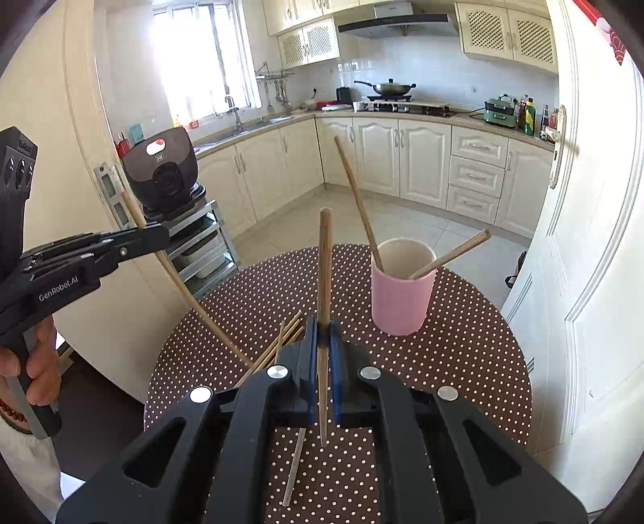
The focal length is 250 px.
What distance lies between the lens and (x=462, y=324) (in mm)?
309

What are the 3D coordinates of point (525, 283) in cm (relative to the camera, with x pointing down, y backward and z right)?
(6.8, -60.3, 66.8)

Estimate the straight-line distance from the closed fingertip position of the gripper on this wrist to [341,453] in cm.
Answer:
18.9

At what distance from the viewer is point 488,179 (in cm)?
131.8

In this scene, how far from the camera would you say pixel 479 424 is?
0.160 feet

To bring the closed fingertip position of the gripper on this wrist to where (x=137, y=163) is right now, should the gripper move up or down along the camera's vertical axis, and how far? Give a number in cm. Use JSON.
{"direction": "up", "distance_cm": 36.6}

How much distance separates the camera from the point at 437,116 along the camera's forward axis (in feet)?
4.514

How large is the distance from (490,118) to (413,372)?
1725 mm

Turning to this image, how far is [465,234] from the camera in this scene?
152.4 centimetres

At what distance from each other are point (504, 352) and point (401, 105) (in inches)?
73.46

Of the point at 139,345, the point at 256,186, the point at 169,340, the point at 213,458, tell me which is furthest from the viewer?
the point at 256,186

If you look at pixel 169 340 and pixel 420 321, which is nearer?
pixel 420 321

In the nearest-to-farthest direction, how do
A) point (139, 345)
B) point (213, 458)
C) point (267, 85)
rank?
point (213, 458)
point (139, 345)
point (267, 85)

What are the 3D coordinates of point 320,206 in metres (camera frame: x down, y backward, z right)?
(-0.474, -2.072, -0.006)

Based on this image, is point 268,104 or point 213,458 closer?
point 213,458

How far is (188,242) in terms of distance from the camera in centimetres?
87.2

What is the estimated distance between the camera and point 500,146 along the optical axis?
112.5 centimetres

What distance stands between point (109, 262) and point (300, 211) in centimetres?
200.8

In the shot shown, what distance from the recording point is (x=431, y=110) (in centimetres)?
143.7

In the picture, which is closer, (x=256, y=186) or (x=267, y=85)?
(x=256, y=186)

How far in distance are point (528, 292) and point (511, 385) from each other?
1.727ft

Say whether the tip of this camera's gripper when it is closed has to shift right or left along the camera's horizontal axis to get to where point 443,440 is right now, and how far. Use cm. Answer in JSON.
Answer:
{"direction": "right", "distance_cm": 3.3}

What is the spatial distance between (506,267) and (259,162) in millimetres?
1839

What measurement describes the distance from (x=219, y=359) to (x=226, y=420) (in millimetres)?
304

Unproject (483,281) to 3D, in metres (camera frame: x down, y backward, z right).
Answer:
(0.111, -1.187, 0.917)

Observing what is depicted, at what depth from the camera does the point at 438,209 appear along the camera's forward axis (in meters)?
1.737

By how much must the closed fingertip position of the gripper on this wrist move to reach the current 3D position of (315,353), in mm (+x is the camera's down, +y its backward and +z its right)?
(-2, 40, -3)
